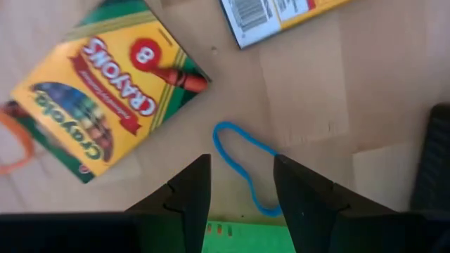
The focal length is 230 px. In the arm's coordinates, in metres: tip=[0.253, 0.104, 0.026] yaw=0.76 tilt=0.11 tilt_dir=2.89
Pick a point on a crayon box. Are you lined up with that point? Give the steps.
Crayon box: pixel (105, 95)
Where the gripper would land: (243, 137)
Error right in the picture: about -0.081 m
Error up in the picture: about 0.028 m
Picture right, in the arm's axes = (cos(yaw), sin(yaw)) = (cos(0.76), sin(0.76)) = (0.725, 0.689)
Picture up, in the arm's axes = (-sin(yaw), cos(yaw)) = (-0.689, 0.725)
Move = error right * picture right + error up * picture up = -0.081 * (0.725, 0.689) + 0.028 * (-0.689, 0.725) = (-0.078, -0.036) m
New position = tip + move = (0.253, 0.104) + (-0.078, -0.036) = (0.175, 0.068) m
Length of the move = sqrt((-0.078)^2 + (-0.036)^2) = 0.086 m
Lined up (within 0.02 m)? 0.086 >= 0.02, so no
